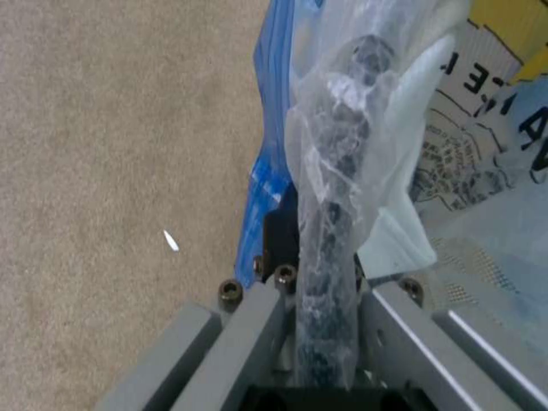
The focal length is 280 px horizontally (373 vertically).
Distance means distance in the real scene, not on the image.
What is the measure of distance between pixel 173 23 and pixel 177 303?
0.326 meters

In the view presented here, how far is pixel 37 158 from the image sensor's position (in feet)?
1.295

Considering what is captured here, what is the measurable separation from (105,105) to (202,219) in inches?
7.59

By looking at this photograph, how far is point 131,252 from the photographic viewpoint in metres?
0.409

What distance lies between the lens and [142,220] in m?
0.414

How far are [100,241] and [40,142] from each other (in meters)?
0.136

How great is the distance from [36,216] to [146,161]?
6.24 inches

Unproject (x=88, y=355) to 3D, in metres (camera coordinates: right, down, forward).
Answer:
(-0.261, 0.158, 0.388)

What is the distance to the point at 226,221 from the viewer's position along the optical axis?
437 millimetres

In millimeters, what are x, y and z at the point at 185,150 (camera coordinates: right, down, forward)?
(-137, -65, 431)

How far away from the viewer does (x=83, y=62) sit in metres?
0.411

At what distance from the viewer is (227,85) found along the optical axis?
0.445 metres

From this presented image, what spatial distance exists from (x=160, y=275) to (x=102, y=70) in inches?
9.76

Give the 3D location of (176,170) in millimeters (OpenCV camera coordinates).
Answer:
(-149, -42, 428)

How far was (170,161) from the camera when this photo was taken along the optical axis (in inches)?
16.80

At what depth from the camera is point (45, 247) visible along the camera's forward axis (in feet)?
1.274

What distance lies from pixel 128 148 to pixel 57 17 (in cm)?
17.6

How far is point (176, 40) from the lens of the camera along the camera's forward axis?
1.425 feet
